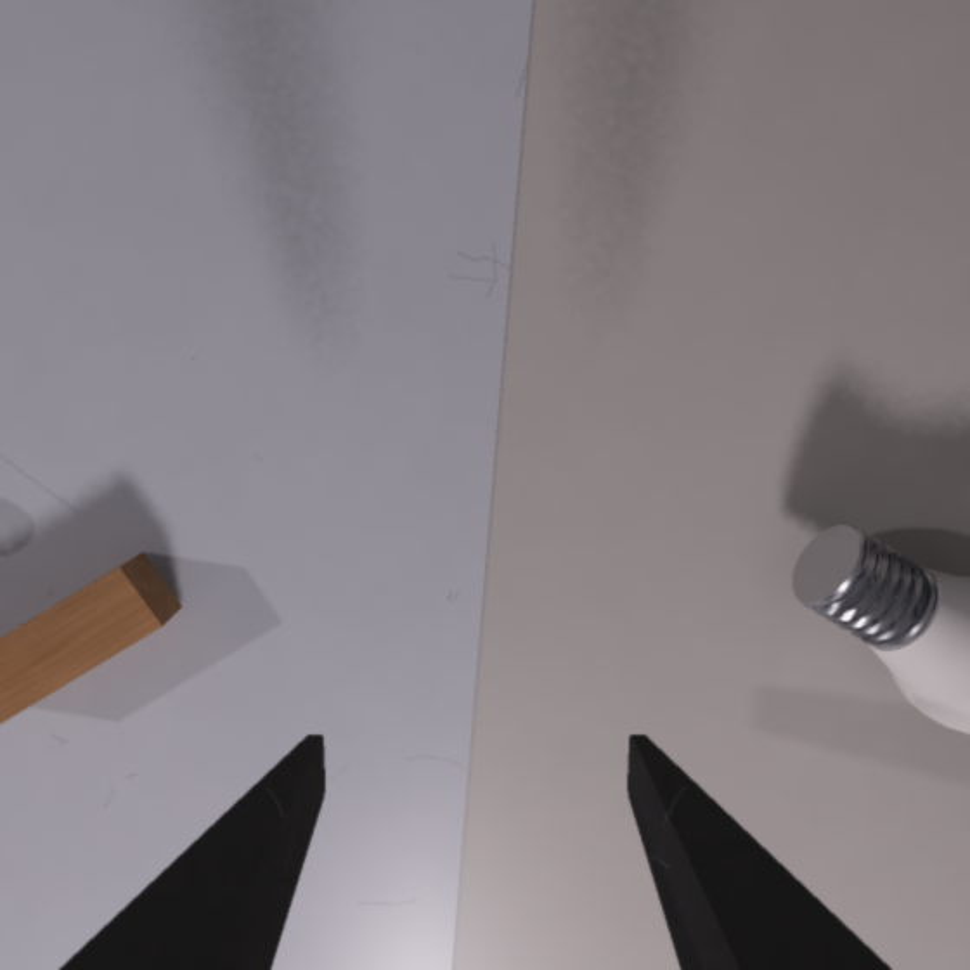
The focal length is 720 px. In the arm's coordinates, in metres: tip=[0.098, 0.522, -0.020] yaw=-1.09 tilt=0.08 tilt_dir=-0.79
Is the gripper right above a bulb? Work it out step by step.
Bulb: at (894, 615)
Going straight down, the gripper lands at: (458, 639)
Gap right in the picture ≈ 0.112 m
Gap up in the picture ≈ 0.015 m
Picture right, in the arm's axes = (cos(yaw), sin(yaw)) = (cos(-1.09), sin(-1.09)) = (0.462, -0.887)
Picture up, in the arm's axes = (-sin(yaw), cos(yaw)) = (0.887, 0.462)
Move = gap right × picture right + gap up × picture up = 0.112 × (0.462, -0.887) + 0.015 × (0.887, 0.462) = (0.065, -0.092) m
New position = tip + move = (0.098, 0.522) + (0.065, -0.092) = (0.163, 0.430) m
Distance to move = √(0.065² + (-0.092)²) = 0.113 m
Lined up (within 0.02 m)? 0.113 ≥ 0.02, so no
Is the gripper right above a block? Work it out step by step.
Block: at (82, 633)
Going straight down, the gripper lands at: (458, 639)
Gap right in the picture ≈ -0.097 m
Gap up in the picture ≈ 0.010 m
Picture right, in the arm's axes = (cos(yaw), sin(yaw)) = (cos(-1.09), sin(-1.09)) = (0.462, -0.887)
Picture up, in the arm's axes = (-sin(yaw), cos(yaw)) = (0.887, 0.462)
Move = gap right × picture right + gap up × picture up = -0.097 × (0.462, -0.887) + 0.010 × (0.887, 0.462) = (-0.036, 0.091) m
New position = tip + move = (0.098, 0.522) + (-0.036, 0.091) = (0.062, 0.613) m
Distance to move = √((-0.036)² + 0.091²) = 0.098 m
Lined up (within 0.02 m)? 0.098 ≥ 0.02, so no
